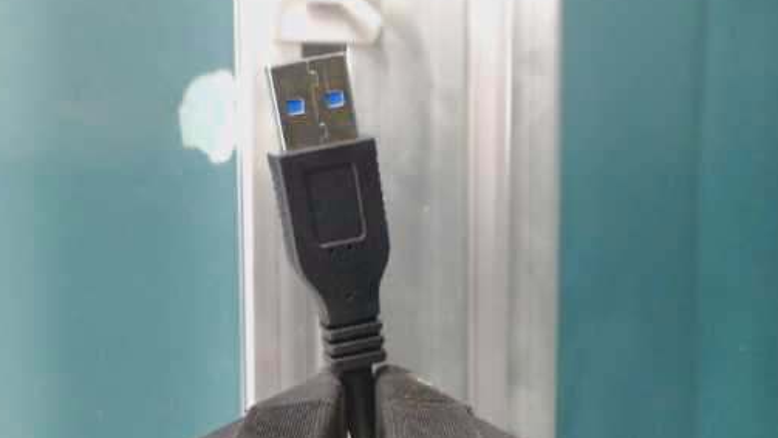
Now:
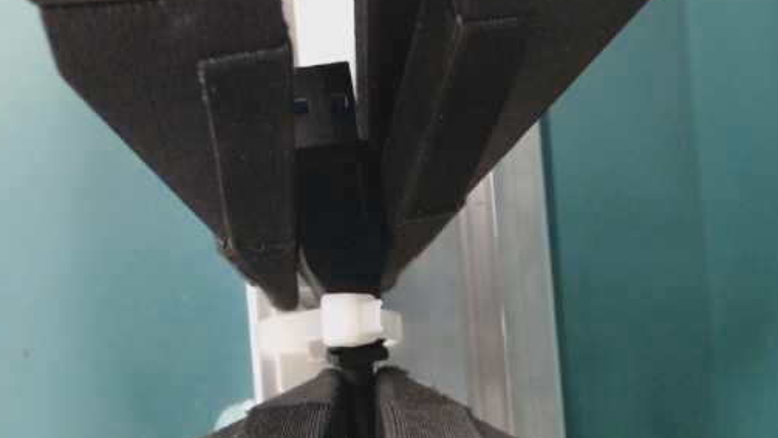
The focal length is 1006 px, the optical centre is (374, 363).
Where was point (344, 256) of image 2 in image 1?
moved
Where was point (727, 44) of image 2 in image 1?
out of view
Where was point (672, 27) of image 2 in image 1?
out of view
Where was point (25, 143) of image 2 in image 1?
out of view
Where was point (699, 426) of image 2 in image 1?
[685, 148]
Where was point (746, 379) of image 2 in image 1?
[736, 105]
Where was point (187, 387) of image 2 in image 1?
[159, 48]
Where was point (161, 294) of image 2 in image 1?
out of view
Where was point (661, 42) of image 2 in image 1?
out of view
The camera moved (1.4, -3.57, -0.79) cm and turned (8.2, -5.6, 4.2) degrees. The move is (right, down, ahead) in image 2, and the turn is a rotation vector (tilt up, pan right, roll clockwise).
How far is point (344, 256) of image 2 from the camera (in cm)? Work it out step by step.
Match in image 1: it moved, so can't triangulate
Estimated depth ~ 15.7 cm
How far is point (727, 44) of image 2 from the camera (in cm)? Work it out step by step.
Match in image 1: out of view, so can't triangulate
Estimated depth ~ 22.8 cm
